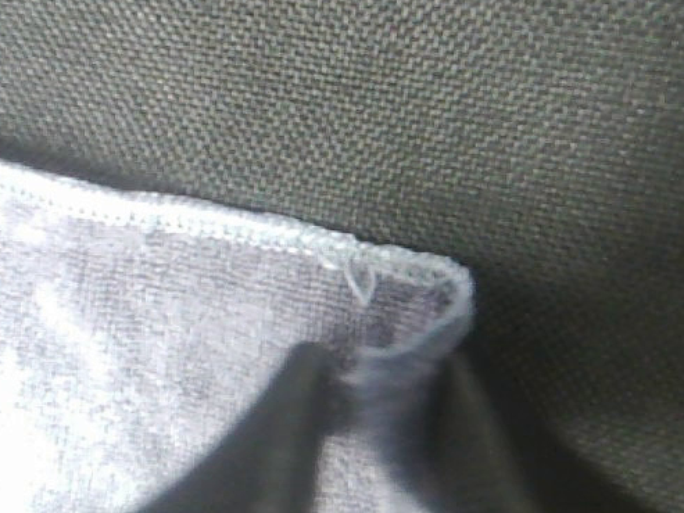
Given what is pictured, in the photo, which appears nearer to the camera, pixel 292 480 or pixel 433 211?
pixel 292 480

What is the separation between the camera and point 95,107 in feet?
0.427

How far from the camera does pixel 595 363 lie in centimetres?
11.6

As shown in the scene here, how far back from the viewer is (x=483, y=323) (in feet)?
0.393

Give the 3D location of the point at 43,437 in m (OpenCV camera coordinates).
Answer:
(-0.060, 0.036, 0.148)

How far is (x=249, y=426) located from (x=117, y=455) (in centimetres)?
6.5

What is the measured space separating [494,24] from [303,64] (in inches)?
1.29

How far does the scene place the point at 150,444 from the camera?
0.464 feet

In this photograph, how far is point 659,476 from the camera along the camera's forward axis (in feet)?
0.384

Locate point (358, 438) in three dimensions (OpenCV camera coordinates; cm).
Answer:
(0.3, 3.3, 12.7)

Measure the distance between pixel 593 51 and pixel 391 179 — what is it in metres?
0.038

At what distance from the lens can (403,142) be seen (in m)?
0.116

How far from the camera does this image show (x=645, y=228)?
10.9 centimetres

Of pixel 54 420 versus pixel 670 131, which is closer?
pixel 670 131

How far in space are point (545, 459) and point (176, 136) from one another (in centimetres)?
8.4

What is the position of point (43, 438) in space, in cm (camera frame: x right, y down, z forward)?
(-6.0, 3.7, 14.8)

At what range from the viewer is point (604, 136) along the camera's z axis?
0.107 m

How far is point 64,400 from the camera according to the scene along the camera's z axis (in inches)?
5.69

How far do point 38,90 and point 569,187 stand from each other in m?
0.098

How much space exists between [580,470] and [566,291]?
0.041 meters

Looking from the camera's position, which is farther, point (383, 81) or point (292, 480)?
point (383, 81)
